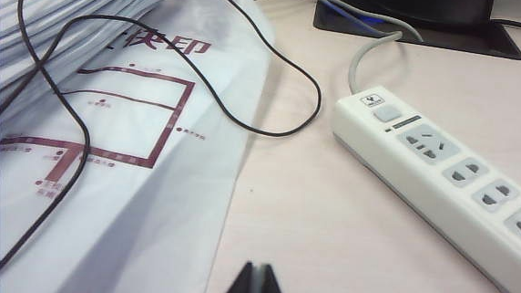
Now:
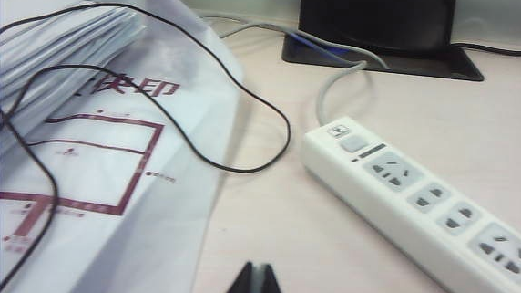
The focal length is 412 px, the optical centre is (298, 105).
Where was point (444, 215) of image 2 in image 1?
[481, 192]
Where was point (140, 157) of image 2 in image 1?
[171, 113]
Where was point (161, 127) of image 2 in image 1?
[192, 84]
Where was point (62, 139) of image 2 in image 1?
[94, 89]
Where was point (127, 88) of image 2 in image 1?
[159, 44]
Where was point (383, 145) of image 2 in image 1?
[418, 117]
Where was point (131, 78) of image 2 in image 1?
[163, 34]
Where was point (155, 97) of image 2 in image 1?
[187, 54]
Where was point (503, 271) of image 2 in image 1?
out of view
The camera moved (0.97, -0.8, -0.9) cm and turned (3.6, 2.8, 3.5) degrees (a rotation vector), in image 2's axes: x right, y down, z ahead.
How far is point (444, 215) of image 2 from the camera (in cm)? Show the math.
Match in image 1: (481, 192)
Lens distortion: small
Corrected for the turn = (481, 192) rotated by (-3.6, -2.8, -3.5) degrees = (465, 207)
Disparity in x = 465 - 444 = 21 px
Pixels from centre = 465 - 298 = 167 px
Depth = (focal length * move right - pixels from centre * move ahead) / disparity = (412 * 0.97 - 167 * (-0.9)) / 21 = (399.64 - (-150.3)) / 21 = 549.94 / 21 = 26.2 cm
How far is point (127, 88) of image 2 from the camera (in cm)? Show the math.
Match in image 1: (159, 44)
Lens distortion: small
Corrected for the turn = (159, 44) rotated by (-3.6, -2.8, -3.5) degrees = (134, 79)
Disparity in y = 79 - 88 = -9 px, too small to triangulate
Depth by eye ~ 37.3 cm
